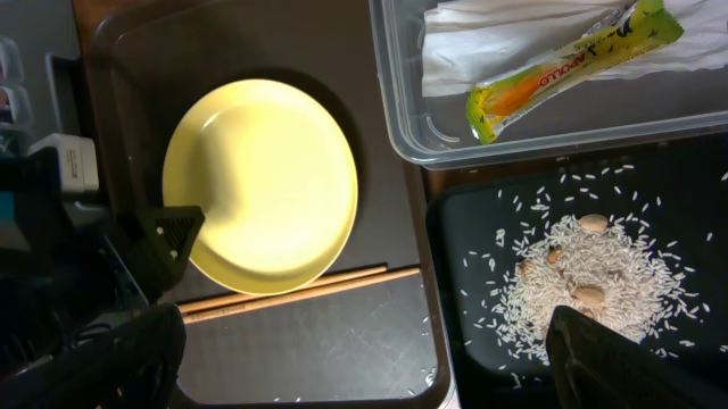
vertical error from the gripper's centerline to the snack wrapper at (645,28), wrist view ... up by 7.5 cm
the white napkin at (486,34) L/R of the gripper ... right
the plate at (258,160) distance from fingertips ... 26.2 cm
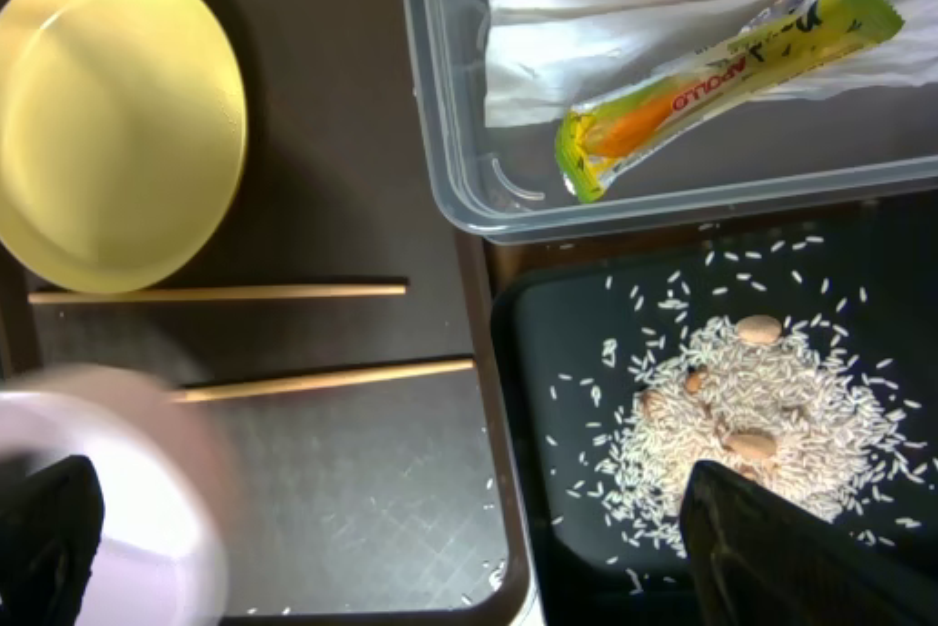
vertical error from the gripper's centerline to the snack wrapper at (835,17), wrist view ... up by 7.5 cm
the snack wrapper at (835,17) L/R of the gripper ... right
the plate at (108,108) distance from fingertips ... 32.8 cm
